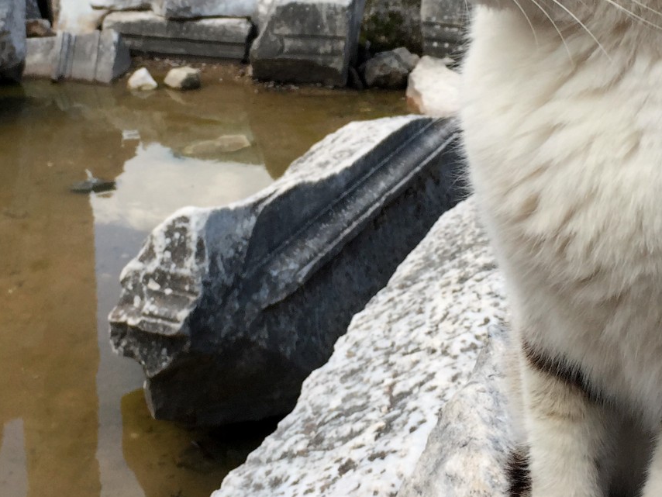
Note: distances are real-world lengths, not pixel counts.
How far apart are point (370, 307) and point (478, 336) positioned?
518 mm

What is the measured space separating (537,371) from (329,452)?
957mm

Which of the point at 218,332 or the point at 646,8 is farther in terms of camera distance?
the point at 218,332

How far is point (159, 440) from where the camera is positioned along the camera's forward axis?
3.70 metres

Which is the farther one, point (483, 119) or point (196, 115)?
point (196, 115)

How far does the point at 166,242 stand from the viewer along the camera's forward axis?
340cm

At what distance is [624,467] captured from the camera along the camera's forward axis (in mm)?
1649

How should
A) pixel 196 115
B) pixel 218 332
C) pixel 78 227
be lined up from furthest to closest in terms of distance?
pixel 196 115 → pixel 78 227 → pixel 218 332

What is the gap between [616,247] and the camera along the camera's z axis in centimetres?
134

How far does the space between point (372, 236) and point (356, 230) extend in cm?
14

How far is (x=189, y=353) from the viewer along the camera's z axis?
3.37 m

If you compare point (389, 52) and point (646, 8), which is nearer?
point (646, 8)

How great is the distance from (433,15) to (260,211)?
144 inches

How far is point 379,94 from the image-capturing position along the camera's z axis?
6.92 meters

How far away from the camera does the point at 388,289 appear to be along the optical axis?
10.1ft

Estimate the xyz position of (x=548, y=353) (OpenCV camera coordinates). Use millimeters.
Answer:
(276, 131, 1524)

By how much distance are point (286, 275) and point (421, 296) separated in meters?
0.76

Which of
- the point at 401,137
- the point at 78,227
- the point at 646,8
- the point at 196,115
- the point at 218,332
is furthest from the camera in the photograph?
the point at 196,115

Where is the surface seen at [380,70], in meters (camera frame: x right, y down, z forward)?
(0.30, -1.07, 6.97)

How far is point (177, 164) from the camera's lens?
227 inches

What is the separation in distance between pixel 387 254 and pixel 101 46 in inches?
139

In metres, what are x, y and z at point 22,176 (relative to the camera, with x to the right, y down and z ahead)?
(-1.47, -0.34, 5.54)

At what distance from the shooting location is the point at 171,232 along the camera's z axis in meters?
3.39
